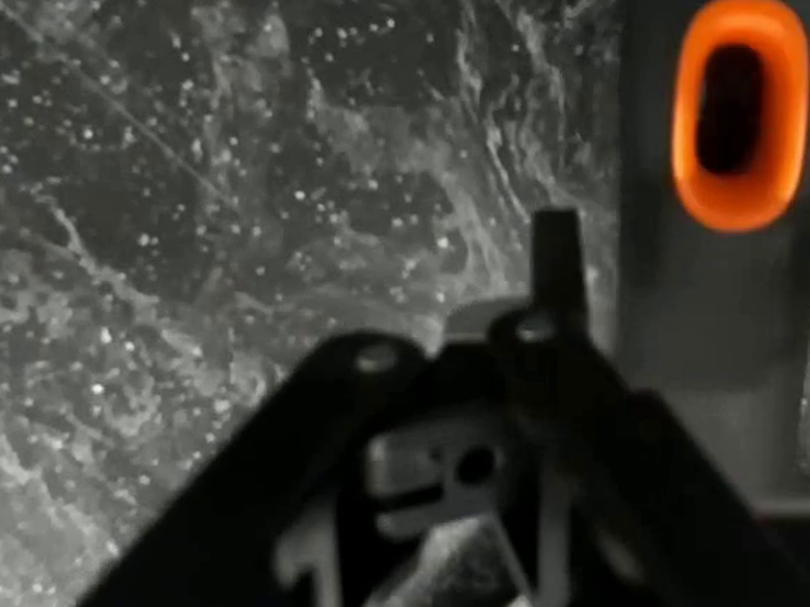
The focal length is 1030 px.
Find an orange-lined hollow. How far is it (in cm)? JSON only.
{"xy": [741, 63], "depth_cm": 17.2}
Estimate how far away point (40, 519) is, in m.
0.22
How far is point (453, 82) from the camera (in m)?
0.19
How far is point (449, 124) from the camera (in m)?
0.19
